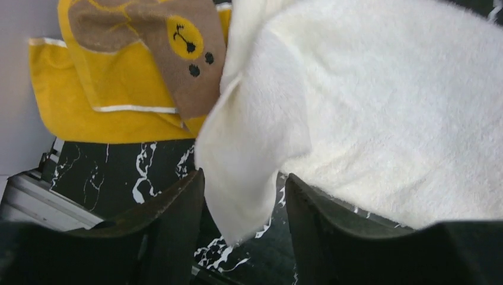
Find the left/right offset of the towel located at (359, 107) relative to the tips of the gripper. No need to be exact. right by 124 mm
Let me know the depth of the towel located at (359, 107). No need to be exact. 281 mm
